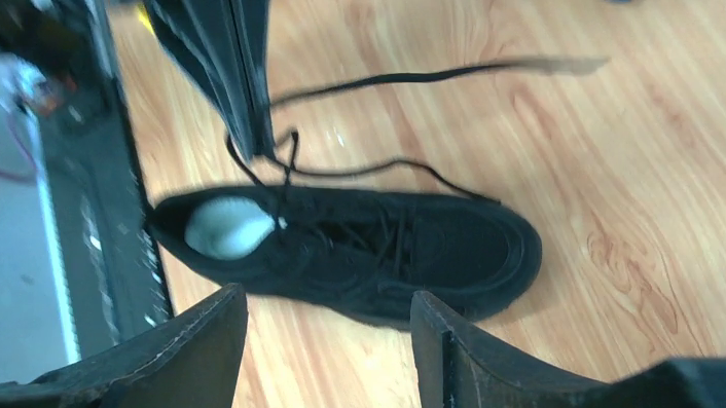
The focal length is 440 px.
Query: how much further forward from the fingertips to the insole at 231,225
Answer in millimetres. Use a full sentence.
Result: Projected onto the approach axis, the distance from the fingertips to the insole at 231,225 comes to 160 millimetres.
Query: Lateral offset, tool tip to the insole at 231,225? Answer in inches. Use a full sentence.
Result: To be in line with the insole at 231,225, the fingertips should slide 3.4 inches to the left.
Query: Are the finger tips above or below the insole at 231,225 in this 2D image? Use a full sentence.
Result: The finger tips appear below the insole at 231,225 in the 2D image.
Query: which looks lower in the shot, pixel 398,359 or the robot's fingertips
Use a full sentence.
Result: In the shot, pixel 398,359 appears lower than the robot's fingertips.
